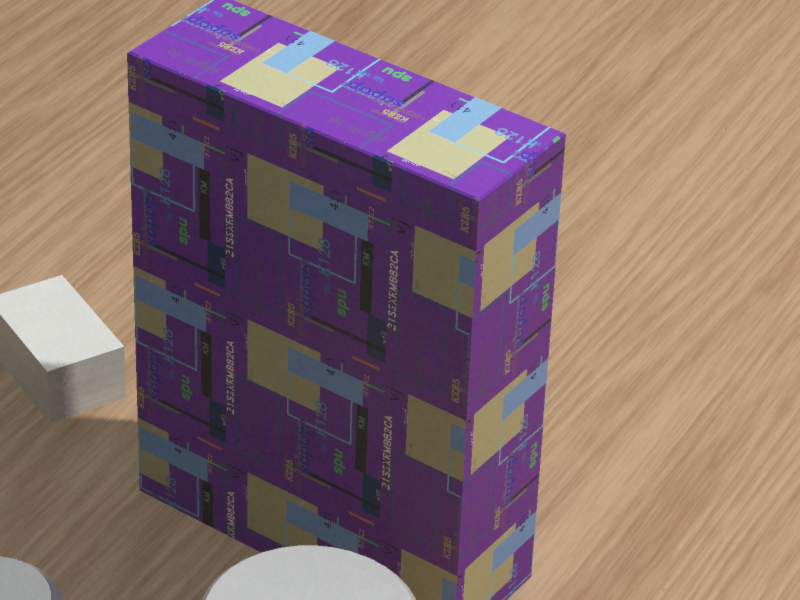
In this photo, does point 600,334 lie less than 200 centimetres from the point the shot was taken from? yes
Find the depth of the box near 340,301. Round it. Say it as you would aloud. one hundred nine centimetres
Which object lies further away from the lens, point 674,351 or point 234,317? point 674,351
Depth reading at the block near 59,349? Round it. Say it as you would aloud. one hundred twenty-six centimetres
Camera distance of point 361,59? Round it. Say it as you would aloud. one hundred ten centimetres
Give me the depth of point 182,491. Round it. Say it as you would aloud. one hundred twenty-one centimetres
